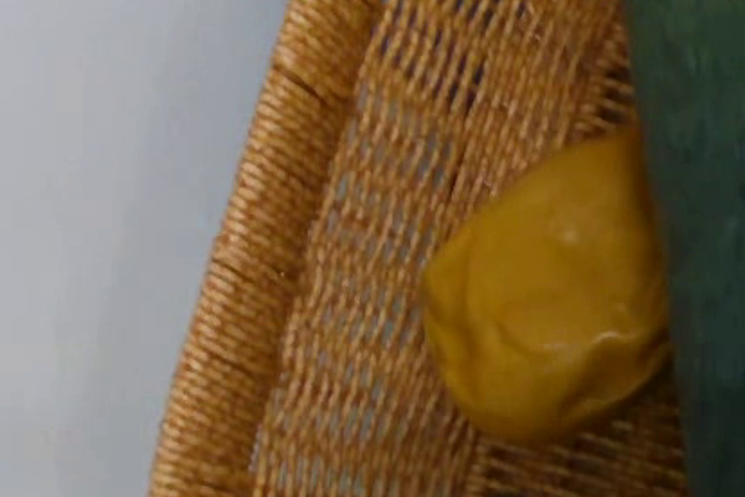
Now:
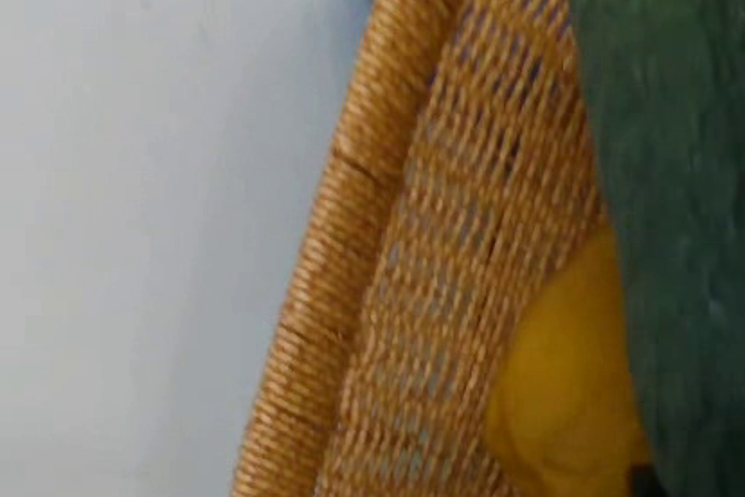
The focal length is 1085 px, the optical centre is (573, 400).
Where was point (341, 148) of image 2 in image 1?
[282, 61]
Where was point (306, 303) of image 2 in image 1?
[243, 236]
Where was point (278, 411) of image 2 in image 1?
[210, 357]
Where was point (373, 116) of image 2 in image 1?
[319, 27]
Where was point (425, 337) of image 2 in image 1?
[379, 281]
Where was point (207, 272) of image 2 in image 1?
[141, 214]
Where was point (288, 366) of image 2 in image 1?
[222, 306]
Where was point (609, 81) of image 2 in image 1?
moved
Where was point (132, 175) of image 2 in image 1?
[57, 106]
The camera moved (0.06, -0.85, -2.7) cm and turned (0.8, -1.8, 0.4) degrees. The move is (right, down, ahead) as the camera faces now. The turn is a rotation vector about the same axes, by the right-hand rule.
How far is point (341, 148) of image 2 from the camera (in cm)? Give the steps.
In image 1: (282, 61)
Lens distortion: small
Without the rotation = (282, 61) rotated by (-0.8, 1.8, -0.4) degrees = (317, 82)
Disparity in y = 82 − 148 = -66 px
Pixels from centre = 82 − 400 = -318 px
Depth = (focal length × move down − pixels from centre × move ahead) ÷ disparity = (1085 × (-0.85) − (-318) × (-2.7)) ÷ (-66) = (-922.25 − 858.6) ÷ (-66) = -1780.85 ÷ (-66) = 27.0 cm
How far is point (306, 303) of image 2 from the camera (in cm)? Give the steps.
In image 1: (243, 236)
Lens distortion: small
Without the rotation = (243, 236) rotated by (-0.8, 1.8, -0.4) degrees = (279, 255)
Disparity in y = 255 − 303 = -48 px
Pixels from centre = 255 − 400 = -145 px
Depth = (focal length × move down − pixels from centre × move ahead) ÷ disparity = (1085 × (-0.85) − (-145) × (-2.7)) ÷ (-48) = (-922.25 − 391.5) ÷ (-48) = -1313.75 ÷ (-48) = 27.4 cm
